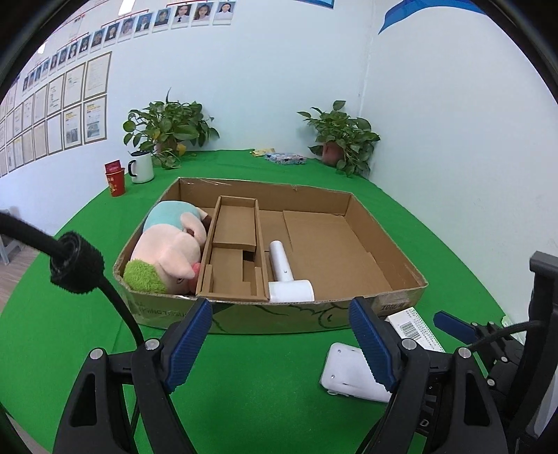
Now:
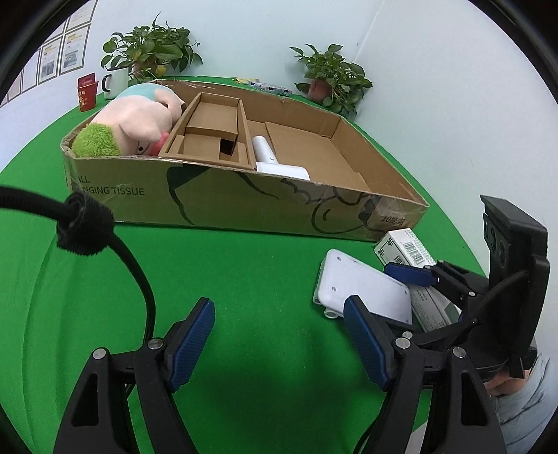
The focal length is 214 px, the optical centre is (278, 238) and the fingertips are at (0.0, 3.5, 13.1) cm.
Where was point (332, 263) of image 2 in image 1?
[333, 356]
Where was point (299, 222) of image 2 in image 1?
[308, 325]
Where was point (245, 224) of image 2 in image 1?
[266, 331]
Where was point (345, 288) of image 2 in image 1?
[342, 373]
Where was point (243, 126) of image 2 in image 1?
[259, 238]
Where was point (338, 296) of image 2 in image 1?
[336, 381]
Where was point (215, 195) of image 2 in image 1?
[241, 317]
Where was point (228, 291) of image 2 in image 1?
[254, 381]
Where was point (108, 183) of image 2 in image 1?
[160, 309]
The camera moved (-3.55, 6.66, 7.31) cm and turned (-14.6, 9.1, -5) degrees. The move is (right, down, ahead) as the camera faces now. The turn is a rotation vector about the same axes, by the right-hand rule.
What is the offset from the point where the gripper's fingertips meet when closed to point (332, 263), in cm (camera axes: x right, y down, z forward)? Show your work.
In image 1: (333, 356)
Lens distortion: too large to triangulate
Depth ≈ 20.6 cm
Right of the camera = (x - centre x) × depth / focal length = (332 - 278) × 20.6 / 214 = 5.2 cm
Down from the camera = (y - centre y) × depth / focal length = (263 - 238) × 20.6 / 214 = 2.4 cm
From the fingertips = (right, down, depth) - fingertips = (5.2, 2.4, 20.6) - (0.0, 3.5, 13.1) = (5.2, -1.1, 7.5) cm
Would the fingertips close on that exact spot? no
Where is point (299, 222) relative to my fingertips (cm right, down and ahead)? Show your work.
In image 1: (308, 325)
Lens distortion: too large to triangulate
Depth ≈ 23.7 cm
Right of the camera = (x - centre x) × depth / focal length = (299 - 278) × 23.7 / 214 = 2.3 cm
Down from the camera = (y - centre y) × depth / focal length = (222 - 238) × 23.7 / 214 = -1.8 cm
From the fingertips = (right, down, depth) - fingertips = (2.3, -1.8, 23.7) - (0.0, 3.5, 13.1) = (2.3, -5.3, 10.6) cm
Would the fingertips close on that exact spot? no
